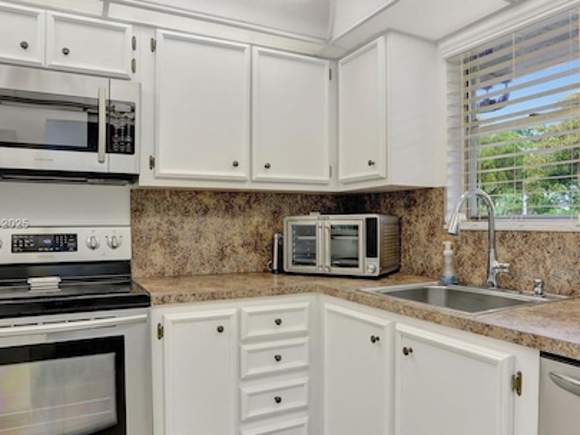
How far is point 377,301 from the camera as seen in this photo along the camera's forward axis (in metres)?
1.77

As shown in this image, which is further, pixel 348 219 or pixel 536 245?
pixel 348 219

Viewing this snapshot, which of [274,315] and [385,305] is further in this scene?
[274,315]

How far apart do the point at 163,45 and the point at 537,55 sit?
169 cm

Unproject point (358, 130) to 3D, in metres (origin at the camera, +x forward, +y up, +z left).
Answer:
(2.43, 0.46, -0.37)

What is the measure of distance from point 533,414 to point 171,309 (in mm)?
1360

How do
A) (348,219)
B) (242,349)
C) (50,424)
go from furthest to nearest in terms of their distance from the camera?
(348,219), (242,349), (50,424)

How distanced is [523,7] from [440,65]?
494 mm

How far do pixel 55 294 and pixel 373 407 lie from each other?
134 centimetres

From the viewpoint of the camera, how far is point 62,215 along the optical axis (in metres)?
2.25

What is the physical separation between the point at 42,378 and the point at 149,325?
0.41 metres

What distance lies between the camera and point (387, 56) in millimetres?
2232

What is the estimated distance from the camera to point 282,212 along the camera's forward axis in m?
2.78

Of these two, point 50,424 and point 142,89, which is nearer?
point 50,424

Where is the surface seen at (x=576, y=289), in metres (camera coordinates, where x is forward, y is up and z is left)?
(1.73, -0.28, -1.12)

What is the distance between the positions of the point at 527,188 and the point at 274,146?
1.25m

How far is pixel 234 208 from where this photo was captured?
266 cm

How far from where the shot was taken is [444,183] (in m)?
2.34

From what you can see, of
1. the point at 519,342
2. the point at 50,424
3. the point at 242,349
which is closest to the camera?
the point at 519,342

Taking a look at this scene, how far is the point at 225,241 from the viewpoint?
103 inches

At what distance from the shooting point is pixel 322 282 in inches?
86.4

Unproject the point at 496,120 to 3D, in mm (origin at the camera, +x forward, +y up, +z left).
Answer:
(2138, 460, -985)

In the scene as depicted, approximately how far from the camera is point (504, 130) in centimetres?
210
